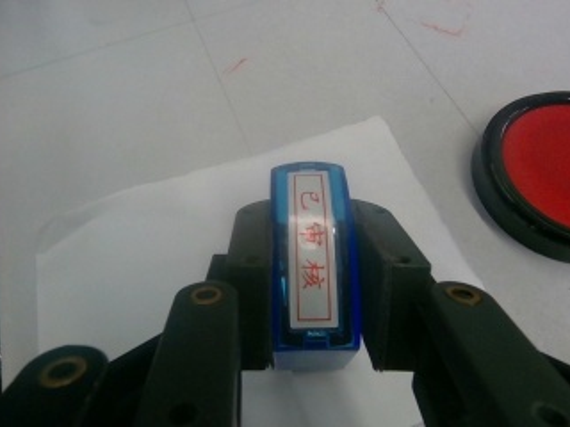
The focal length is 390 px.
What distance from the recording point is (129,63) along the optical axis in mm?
188

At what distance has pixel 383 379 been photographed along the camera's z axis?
124 mm

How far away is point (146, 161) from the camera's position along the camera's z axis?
164 mm

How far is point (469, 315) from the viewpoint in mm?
66

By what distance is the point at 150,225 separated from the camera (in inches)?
5.83

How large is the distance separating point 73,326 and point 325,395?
0.089 meters

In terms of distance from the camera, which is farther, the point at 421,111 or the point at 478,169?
the point at 421,111

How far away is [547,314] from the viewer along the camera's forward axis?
0.434ft

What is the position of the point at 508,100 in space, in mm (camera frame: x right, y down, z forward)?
(98, -50, 172)

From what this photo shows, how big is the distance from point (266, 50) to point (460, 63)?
3.61 inches

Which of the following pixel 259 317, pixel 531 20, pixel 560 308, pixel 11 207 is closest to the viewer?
pixel 259 317

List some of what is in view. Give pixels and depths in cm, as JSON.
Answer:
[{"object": "stamp", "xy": [314, 258], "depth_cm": 8.6}]

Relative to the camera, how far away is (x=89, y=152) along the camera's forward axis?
0.546 ft

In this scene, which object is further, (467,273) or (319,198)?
(467,273)

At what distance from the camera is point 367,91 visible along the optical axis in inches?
6.92

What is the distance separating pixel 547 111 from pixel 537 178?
3.3 centimetres

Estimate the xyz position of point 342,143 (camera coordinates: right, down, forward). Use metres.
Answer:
(0.024, -0.030, 0.164)
